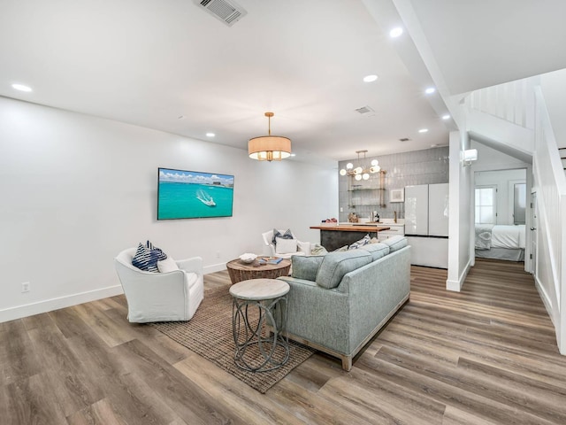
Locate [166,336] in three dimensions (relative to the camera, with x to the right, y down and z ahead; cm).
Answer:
(-122, 129, 282)

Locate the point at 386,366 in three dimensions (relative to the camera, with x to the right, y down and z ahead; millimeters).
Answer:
(871, 1287, 2252)

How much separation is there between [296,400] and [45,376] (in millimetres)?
2053

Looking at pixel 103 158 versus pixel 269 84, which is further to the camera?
pixel 103 158

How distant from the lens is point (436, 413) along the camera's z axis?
1.73 meters

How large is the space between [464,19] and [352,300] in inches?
95.0

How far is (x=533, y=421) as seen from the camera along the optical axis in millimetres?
1672

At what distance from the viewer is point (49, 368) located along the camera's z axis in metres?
2.29

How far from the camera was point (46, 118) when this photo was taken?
3547 mm

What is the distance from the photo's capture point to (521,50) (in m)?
2.53

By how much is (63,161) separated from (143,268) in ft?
6.57

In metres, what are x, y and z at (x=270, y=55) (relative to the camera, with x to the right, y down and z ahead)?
(-0.11, -1.40, 2.40)

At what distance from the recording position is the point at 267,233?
229 inches

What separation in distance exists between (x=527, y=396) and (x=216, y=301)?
130 inches

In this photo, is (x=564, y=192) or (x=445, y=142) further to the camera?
(x=445, y=142)

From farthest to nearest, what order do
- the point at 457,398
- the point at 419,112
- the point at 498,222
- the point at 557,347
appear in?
the point at 498,222 → the point at 419,112 → the point at 557,347 → the point at 457,398

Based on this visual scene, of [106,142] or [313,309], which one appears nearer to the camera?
[313,309]

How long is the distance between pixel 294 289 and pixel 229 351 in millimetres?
823

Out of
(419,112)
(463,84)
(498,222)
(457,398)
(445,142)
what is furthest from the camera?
(498,222)

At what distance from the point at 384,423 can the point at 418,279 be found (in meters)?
3.81

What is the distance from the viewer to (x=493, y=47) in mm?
2479

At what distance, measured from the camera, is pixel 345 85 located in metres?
2.98

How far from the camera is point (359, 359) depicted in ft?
7.73
